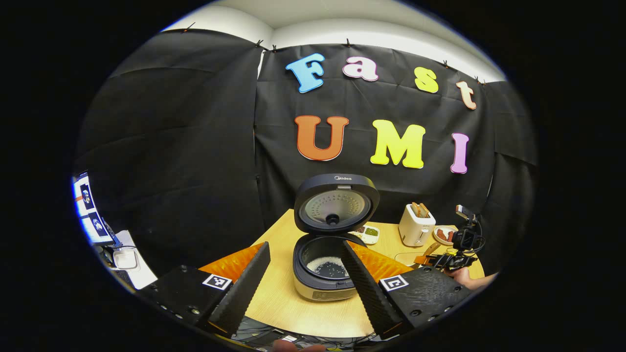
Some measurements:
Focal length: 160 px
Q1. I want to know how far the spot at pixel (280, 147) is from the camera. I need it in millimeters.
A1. It's 909 millimeters away.

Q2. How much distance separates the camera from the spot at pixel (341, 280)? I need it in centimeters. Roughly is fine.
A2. I'd say 28 centimeters.

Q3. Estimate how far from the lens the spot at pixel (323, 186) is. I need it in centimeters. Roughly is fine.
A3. Maybe 33 centimeters.

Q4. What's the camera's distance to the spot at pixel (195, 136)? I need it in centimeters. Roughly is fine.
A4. The spot at pixel (195, 136) sits about 59 centimeters away.

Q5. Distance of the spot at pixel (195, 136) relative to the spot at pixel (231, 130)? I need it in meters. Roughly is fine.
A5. Roughly 0.22 meters in a straight line.

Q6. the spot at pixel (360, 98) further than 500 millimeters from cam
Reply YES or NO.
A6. YES

